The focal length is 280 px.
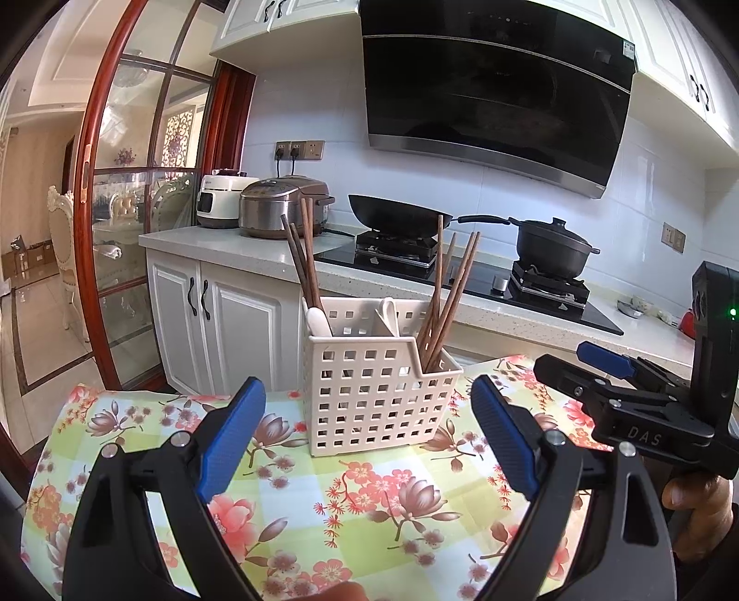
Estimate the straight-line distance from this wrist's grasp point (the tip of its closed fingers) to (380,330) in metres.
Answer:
0.148

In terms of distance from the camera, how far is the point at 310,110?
1.047 metres

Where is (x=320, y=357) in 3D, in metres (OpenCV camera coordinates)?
(-0.036, 0.040, 0.211)

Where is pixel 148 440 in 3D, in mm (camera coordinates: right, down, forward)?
(-239, 148, 214)

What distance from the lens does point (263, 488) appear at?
0.688 ft

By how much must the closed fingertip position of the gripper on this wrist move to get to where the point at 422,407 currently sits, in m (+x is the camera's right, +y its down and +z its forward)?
(0.055, 0.069, 0.140)

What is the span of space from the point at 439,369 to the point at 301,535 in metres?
0.212

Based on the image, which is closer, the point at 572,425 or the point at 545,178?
the point at 572,425

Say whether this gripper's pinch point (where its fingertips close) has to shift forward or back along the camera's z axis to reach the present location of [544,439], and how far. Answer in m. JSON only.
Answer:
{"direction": "back", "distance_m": 0.062}

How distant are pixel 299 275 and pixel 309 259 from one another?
1.9cm

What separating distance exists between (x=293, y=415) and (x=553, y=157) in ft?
3.361

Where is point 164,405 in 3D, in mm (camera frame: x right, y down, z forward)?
(-252, 124, 269)

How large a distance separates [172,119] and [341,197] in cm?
91.7

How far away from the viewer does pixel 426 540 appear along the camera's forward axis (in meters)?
0.180

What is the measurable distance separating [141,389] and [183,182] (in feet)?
3.382

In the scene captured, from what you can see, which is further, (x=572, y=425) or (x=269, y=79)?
(x=269, y=79)

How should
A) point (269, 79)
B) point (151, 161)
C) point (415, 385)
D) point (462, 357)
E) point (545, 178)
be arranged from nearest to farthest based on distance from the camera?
1. point (415, 385)
2. point (462, 357)
3. point (545, 178)
4. point (151, 161)
5. point (269, 79)

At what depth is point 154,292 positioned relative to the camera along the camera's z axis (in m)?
0.877

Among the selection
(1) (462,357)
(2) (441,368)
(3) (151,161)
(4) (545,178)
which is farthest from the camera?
(3) (151,161)

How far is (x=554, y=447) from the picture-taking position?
0.208ft

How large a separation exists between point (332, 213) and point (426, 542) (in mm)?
1158

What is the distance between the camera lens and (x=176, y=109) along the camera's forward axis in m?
0.852

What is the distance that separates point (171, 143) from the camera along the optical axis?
0.917 m

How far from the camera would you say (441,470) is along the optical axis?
0.260 m

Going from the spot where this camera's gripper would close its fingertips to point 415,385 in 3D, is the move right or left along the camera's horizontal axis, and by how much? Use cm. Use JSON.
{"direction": "right", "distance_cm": 4.4}

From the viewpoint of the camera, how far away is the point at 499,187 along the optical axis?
0.919 m

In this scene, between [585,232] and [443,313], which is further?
[585,232]
